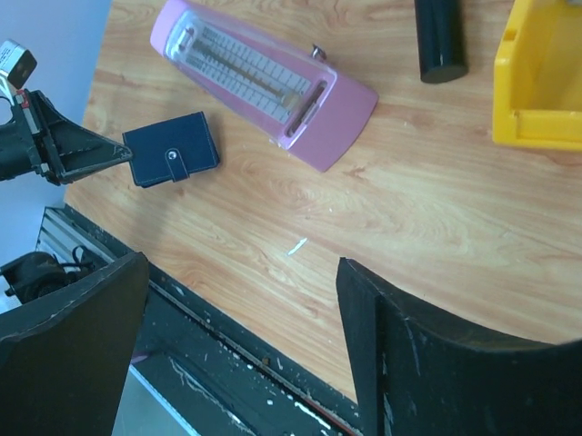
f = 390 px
Is pixel (240, 113) farther from the camera than pixel (360, 65), or is it the other way around?
pixel (360, 65)
What is the depth value of the pink wedge-shaped metronome at (265, 82)? It may not be in the frame, in which case answer unknown.
about 11.8 inches
